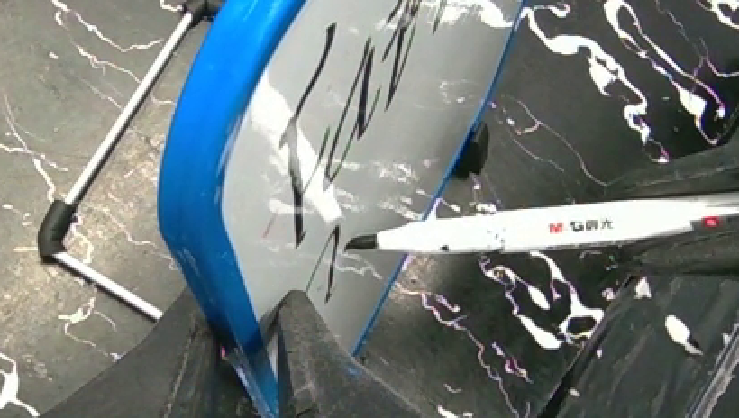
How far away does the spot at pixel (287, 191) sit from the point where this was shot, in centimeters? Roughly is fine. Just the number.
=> 11
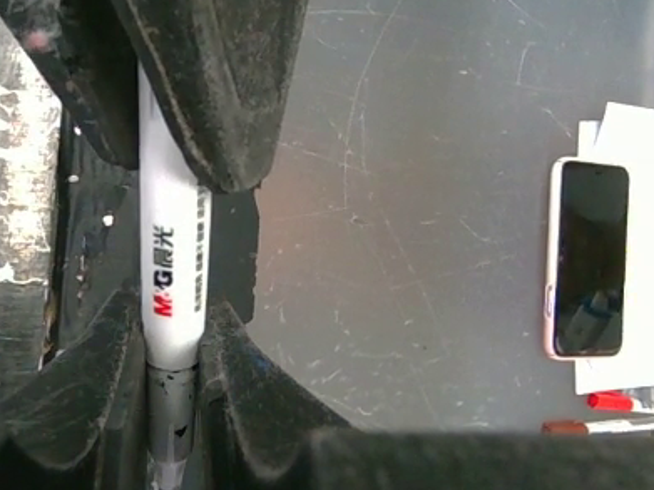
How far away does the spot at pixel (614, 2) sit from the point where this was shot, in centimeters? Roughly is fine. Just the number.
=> 63
